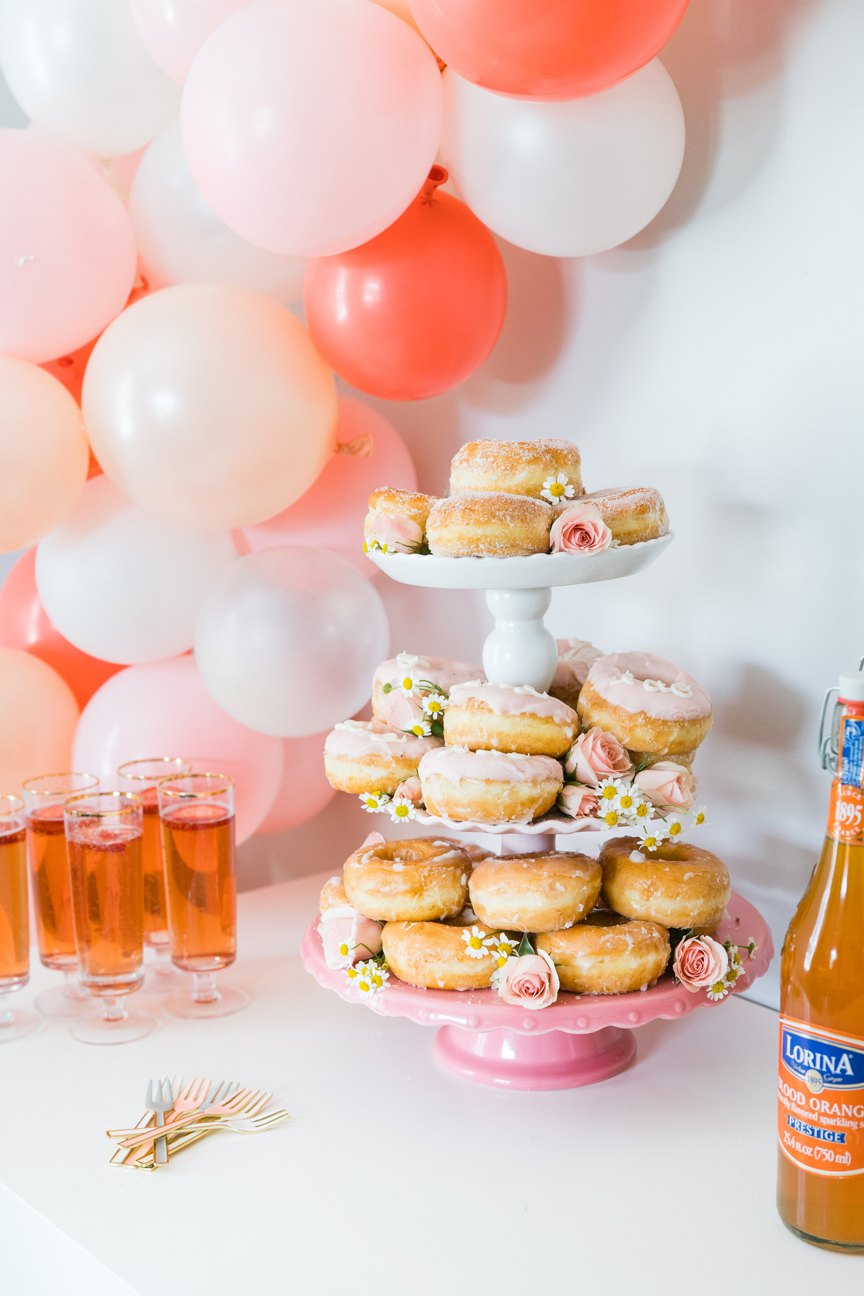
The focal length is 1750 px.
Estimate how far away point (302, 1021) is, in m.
1.21
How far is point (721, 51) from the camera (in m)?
1.18
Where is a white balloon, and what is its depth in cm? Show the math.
Position in the image: (565, 159)
Opposite edges: (446, 164), (681, 157)
Size in the image = √((681 - 446)² + (164 - 157)²) = 235 px
Actual size ≈ 15.4 cm
Depth = focal length × actual size / size in the image = 1750 × 15.4 / 235 = 114.7 cm
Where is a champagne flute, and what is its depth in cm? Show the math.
Position in the image: (108, 911)
Opposite edges: (103, 792), (115, 1043)
Size in the image = √((115 - 103)² + (1043 - 792)²) = 251 px
Actual size ≈ 17.1 cm
Depth = focal length × actual size / size in the image = 1750 × 17.1 / 251 = 119.2 cm
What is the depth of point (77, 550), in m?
1.33
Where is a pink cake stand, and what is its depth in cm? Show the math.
Position in the image: (553, 1028)
Opposite edges: (328, 989), (763, 974)
Size in the image = √((763 - 328)² + (989 - 974)²) = 435 px
Actual size ≈ 27.4 cm
Depth = focal length × actual size / size in the image = 1750 × 27.4 / 435 = 110.2 cm
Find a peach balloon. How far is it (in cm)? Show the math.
Position in the image: (210, 406)
Opposite edges: (96, 344), (321, 468)
Size in the image = √((321 - 96)² + (468 - 344)²) = 257 px
Actual size ≈ 18.1 cm
Depth = focal length × actual size / size in the image = 1750 × 18.1 / 257 = 123.2 cm
